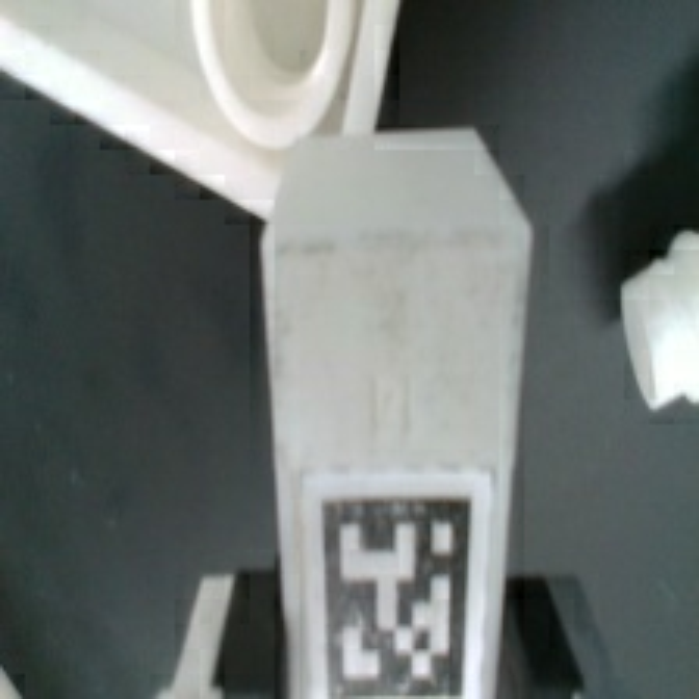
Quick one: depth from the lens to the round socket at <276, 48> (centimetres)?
13.3
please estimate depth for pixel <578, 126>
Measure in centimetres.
13.4
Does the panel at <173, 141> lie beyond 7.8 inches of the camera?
no
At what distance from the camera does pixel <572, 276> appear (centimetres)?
14.4
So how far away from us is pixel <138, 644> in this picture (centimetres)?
19.3
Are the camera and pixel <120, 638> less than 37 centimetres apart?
yes
